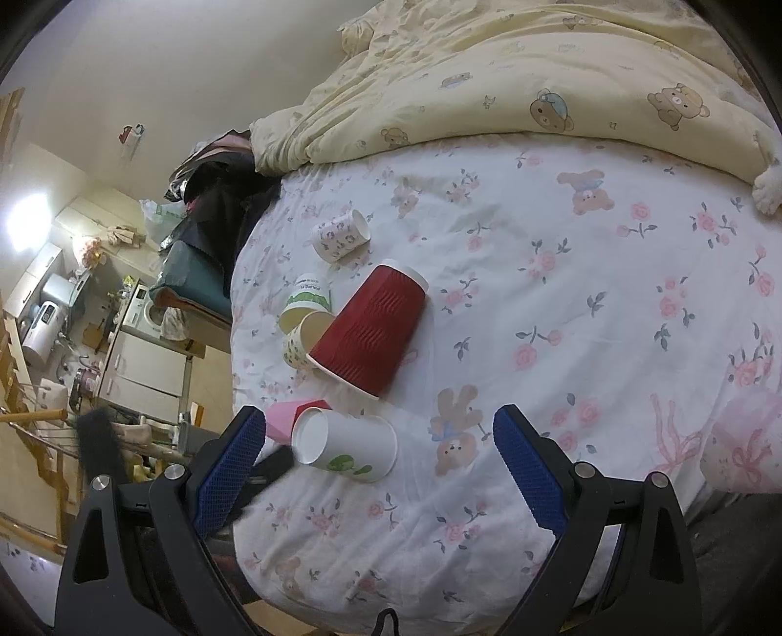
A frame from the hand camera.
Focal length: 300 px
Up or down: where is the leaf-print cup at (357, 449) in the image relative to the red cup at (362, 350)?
down
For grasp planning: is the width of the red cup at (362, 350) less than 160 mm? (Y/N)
Y
